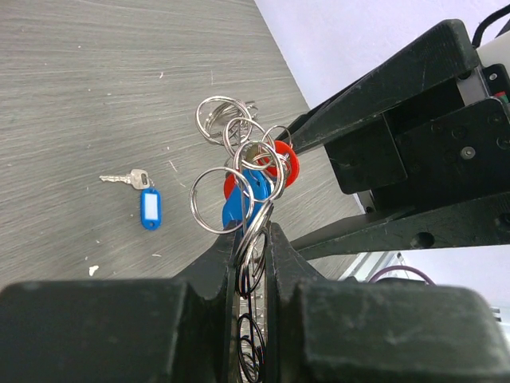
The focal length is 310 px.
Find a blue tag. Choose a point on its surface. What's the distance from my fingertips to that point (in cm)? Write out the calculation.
Where the fingertips would meet: pixel (250, 228), depth ≈ 14.9 cm
Blue tag: pixel (151, 213), depth ≈ 34.8 cm
Ahead = object depth - fingertip depth = 34.8 - 14.9 = 19.9 cm
Right of the fingertips ≈ -11.3 cm
Down from the fingertips ≈ 0.6 cm
Distance = √(ahead² + right² + down²) = √(19.9² + (-11.3)² + 0.6²) = 22.9 cm
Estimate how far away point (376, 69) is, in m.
0.141
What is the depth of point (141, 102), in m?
0.396
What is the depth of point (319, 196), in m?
0.583
